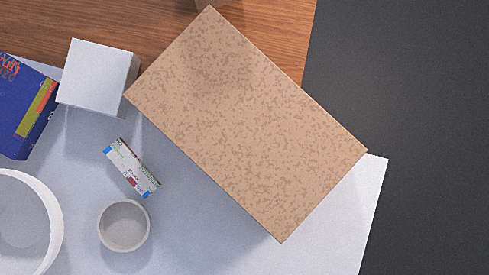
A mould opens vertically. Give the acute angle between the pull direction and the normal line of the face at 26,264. 49 degrees
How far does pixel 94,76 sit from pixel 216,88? 134 mm
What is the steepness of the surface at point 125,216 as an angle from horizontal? 0 degrees
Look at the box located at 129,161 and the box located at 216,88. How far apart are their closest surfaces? 39 mm
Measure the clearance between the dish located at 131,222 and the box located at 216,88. 73 mm
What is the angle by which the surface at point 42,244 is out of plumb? 51 degrees
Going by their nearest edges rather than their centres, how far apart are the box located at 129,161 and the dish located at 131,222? 6 mm
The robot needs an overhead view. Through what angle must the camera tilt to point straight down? 3 degrees
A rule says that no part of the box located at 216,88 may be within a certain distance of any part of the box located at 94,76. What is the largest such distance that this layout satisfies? 13 mm
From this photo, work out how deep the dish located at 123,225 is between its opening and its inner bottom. 12 mm
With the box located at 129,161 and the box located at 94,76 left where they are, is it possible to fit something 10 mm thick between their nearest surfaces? yes
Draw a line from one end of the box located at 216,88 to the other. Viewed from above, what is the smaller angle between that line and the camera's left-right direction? 43 degrees
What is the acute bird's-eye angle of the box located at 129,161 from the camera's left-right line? 49 degrees
